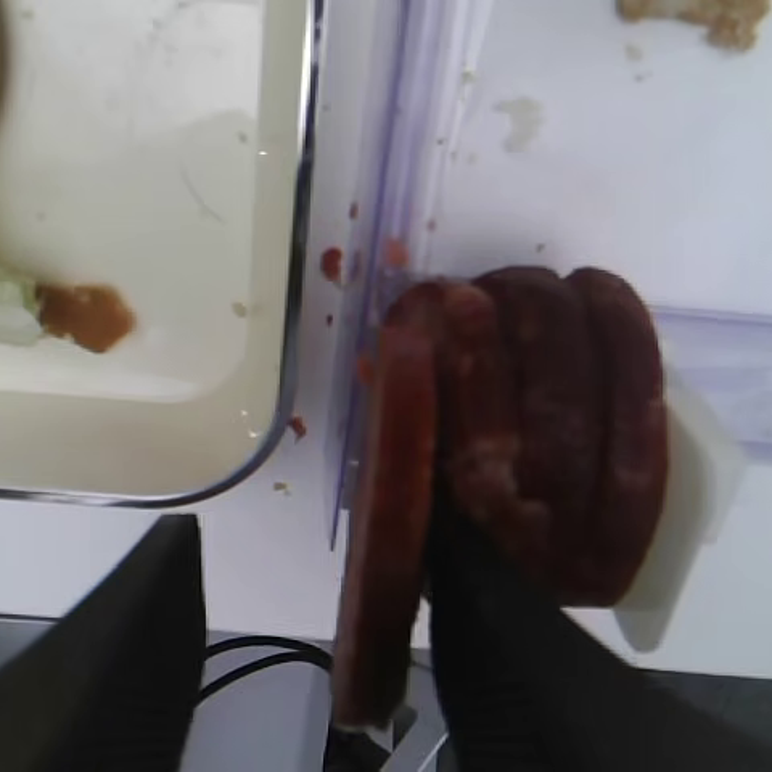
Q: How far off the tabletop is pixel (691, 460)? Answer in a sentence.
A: Relative to the tabletop, the height of pixel (691, 460) is 58 mm.
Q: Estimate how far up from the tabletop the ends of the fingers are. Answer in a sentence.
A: The fingertips are 62 mm off the tabletop.
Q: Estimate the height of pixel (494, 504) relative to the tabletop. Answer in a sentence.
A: Relative to the tabletop, the height of pixel (494, 504) is 59 mm.
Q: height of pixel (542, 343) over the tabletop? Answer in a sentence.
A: Measured up from the tabletop, pixel (542, 343) is at 45 mm.
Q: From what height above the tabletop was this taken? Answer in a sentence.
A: The camera is 152 mm above the tabletop.
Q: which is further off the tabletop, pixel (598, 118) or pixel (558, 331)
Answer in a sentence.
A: The one that's higher is pixel (558, 331).
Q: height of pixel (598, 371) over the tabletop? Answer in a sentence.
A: Relative to the tabletop, the height of pixel (598, 371) is 48 mm.
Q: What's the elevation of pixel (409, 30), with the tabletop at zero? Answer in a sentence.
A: Relative to the tabletop, the height of pixel (409, 30) is 0 mm.
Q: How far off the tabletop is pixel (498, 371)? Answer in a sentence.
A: Pixel (498, 371) is 49 mm above the tabletop.
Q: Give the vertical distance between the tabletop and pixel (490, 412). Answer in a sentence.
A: Pixel (490, 412) is 53 mm above the tabletop.
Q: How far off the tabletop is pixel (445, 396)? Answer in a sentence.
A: Relative to the tabletop, the height of pixel (445, 396) is 50 mm.
